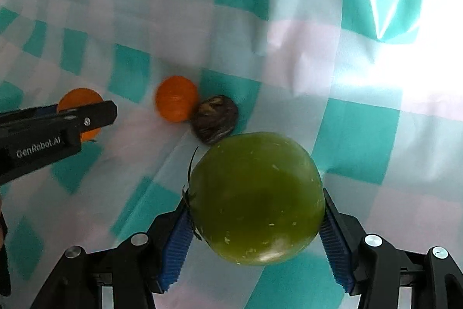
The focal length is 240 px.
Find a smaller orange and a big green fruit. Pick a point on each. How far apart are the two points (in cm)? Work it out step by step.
Smaller orange: at (175, 98), depth ≈ 18.4 cm
Big green fruit: at (257, 197), depth ≈ 8.1 cm
Difference across the image ≈ 8.3 cm
Depth difference = 18.4 − 8.1 = 10.3 cm
Straight-line distance = √(difference across the image² + depth difference²) = √(8.3² + 10.3²) = 13.2 cm
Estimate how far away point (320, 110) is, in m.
0.18
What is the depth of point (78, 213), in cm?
15.4
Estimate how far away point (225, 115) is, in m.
0.18
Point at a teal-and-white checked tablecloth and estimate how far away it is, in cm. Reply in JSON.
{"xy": [389, 130], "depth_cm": 14.7}
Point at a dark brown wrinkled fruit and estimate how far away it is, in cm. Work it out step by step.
Location: (215, 119)
Opposite edges: (192, 131), (236, 106)
Span in pixels = √((236 − 192)² + (131 − 106)²) = 51 px
Actual span ≈ 4.1 cm
Depth = focal length × actual span ÷ span in pixels = 240 × 4.1 ÷ 51 = 19.3 cm
